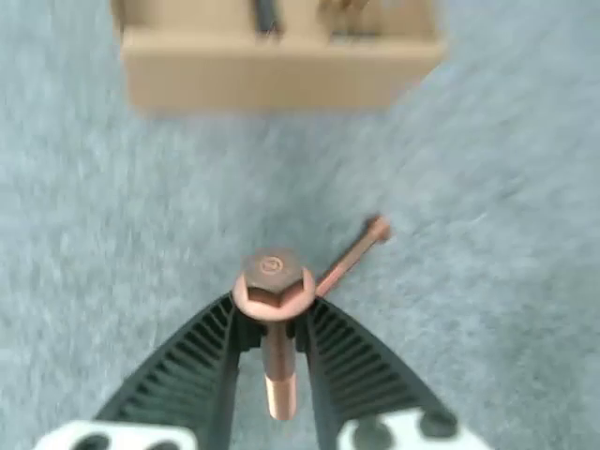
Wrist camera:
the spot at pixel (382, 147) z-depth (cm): 31.6
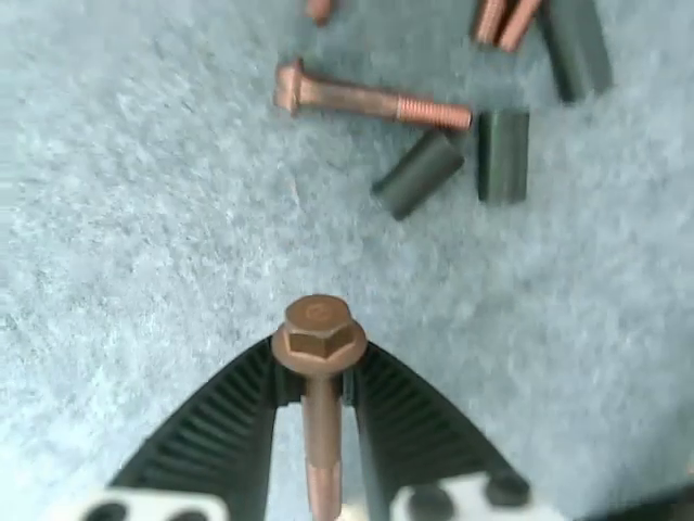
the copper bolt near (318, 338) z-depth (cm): 11.0
